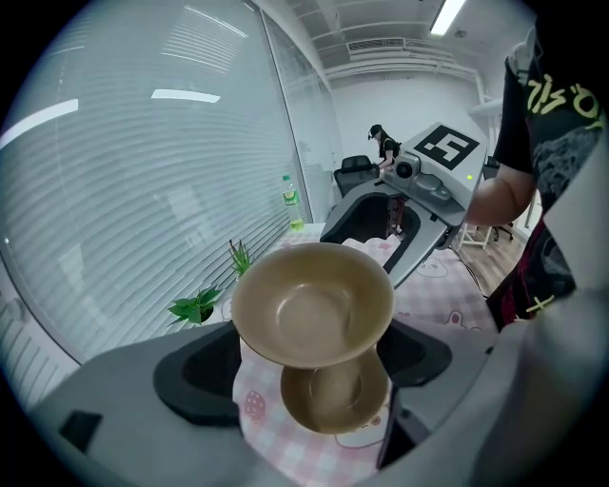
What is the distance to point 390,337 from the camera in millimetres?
71

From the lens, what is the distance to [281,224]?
67.7cm

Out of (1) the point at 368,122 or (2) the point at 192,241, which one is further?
(1) the point at 368,122

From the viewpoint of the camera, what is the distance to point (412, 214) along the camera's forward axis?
12.0 centimetres

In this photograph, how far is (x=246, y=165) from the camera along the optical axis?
45.8cm

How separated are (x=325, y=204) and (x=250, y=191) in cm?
95.3

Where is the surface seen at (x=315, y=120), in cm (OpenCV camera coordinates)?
(7.6, -116.3, 107.5)

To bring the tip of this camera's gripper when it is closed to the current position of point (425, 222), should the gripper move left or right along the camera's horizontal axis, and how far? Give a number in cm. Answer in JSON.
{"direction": "right", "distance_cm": 10.2}

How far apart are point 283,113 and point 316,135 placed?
0.58m

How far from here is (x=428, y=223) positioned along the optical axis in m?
0.11

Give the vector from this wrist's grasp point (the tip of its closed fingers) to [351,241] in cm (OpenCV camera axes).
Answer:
(14.2, -6.8, 36.0)

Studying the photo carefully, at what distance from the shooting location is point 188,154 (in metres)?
0.27

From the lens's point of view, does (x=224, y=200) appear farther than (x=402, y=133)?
No

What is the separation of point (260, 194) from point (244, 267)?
333 millimetres

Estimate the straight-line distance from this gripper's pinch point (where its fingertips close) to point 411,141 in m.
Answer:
0.20

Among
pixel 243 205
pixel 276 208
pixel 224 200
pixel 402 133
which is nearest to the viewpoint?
pixel 224 200

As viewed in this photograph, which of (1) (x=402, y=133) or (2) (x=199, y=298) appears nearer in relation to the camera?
(2) (x=199, y=298)

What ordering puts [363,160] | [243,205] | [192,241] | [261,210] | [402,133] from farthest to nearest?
1. [402,133]
2. [363,160]
3. [261,210]
4. [243,205]
5. [192,241]

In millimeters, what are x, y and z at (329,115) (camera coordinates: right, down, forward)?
(321, -1862, 1616)

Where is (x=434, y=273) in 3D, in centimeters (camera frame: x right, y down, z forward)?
(29.7, 6.5, 26.6)

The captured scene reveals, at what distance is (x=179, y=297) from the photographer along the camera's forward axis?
0.26m

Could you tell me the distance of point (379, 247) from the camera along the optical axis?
405 millimetres

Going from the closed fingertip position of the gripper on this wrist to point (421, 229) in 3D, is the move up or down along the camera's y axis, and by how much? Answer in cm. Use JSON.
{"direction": "up", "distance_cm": 6.8}

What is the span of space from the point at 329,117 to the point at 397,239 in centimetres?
215.9

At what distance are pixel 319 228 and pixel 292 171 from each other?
0.39m

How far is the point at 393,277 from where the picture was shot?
0.340 feet

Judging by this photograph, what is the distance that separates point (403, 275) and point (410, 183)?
96mm
